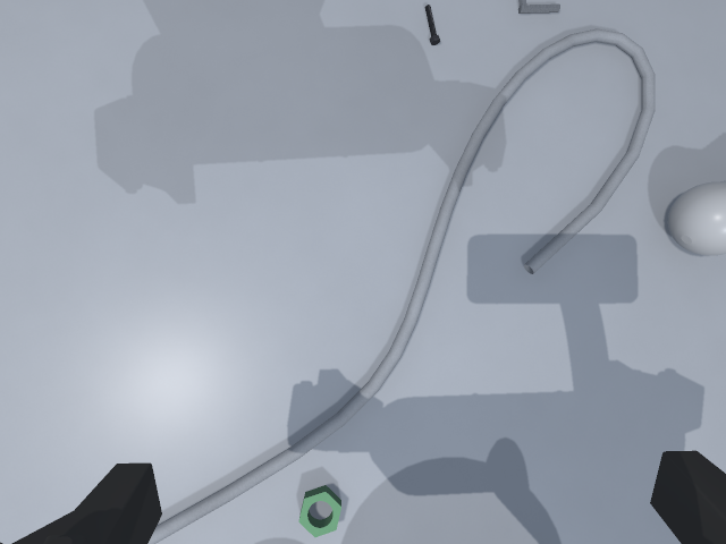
For the bolt versus the nut, the item nearer the tool tip is the nut.
The off-center distance of the spot at [288, 398] from the gripper centerline is four centimetres to the left.
The gap between the jaw tips and the spot at [40, 418] is about eighteen centimetres.
With the gripper as reference, the spot at [126, 349] sits to the left.
In the pointing direction, the distance still to close between the jaws and the spot at [288, 398] is nine centimetres.
The approach-axis offset between the TCP and the spot at [126, 349] is ten centimetres.
